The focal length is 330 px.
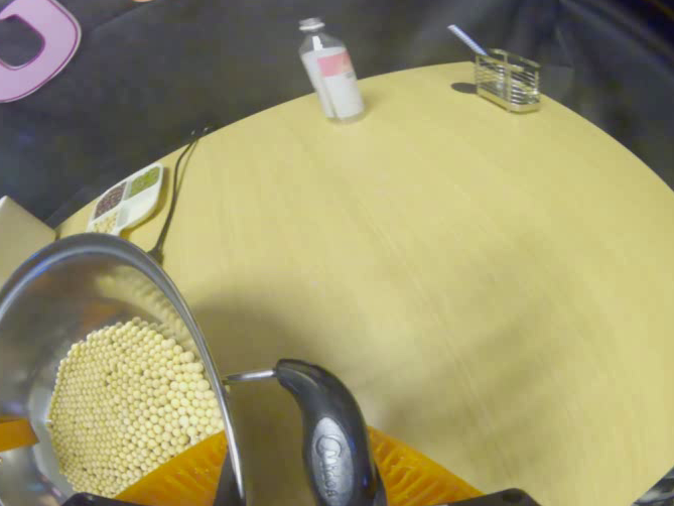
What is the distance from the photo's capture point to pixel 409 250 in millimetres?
291

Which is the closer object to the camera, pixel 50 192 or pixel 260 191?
pixel 260 191

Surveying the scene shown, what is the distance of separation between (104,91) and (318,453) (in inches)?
25.04

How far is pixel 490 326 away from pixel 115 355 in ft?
0.946

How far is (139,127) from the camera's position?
1.599 feet

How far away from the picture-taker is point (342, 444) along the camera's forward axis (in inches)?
3.47

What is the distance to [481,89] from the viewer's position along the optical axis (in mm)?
437

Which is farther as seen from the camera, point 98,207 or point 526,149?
point 98,207

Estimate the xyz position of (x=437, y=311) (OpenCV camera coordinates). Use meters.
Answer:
(0.082, 0.051, 0.247)

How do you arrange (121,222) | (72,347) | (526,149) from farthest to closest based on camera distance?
(121,222) → (526,149) → (72,347)

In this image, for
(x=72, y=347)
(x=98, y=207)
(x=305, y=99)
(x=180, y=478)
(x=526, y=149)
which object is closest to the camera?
(x=180, y=478)

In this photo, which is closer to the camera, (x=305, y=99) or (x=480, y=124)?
(x=480, y=124)

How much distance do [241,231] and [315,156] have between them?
0.512 feet

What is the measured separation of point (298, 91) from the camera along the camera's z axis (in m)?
0.562

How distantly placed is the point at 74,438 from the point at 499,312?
1.191 ft

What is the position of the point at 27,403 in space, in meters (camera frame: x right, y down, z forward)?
(-0.266, 0.137, 0.151)

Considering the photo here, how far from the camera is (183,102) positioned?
1.620 ft

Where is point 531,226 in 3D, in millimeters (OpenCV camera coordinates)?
(194, -37, 282)

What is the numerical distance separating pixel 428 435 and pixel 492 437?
4.8 centimetres

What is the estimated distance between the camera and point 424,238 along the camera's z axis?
0.296 metres

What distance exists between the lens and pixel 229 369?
0.247m

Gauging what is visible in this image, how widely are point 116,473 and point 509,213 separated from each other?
1.385 ft

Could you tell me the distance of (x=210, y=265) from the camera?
1.083ft
